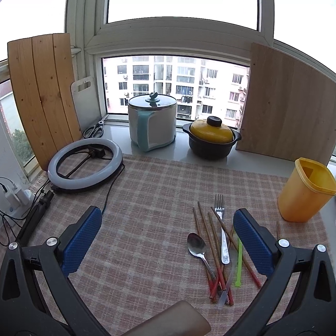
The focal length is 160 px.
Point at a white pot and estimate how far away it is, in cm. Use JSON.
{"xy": [152, 121], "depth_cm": 46.8}
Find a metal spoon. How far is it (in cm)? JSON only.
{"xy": [197, 246], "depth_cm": 27.5}
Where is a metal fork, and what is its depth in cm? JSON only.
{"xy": [221, 227], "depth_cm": 31.2}
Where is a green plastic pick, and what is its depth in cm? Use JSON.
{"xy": [239, 260], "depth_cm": 24.2}
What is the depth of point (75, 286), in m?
0.196
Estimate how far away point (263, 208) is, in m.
0.355
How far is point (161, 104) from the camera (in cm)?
48.9
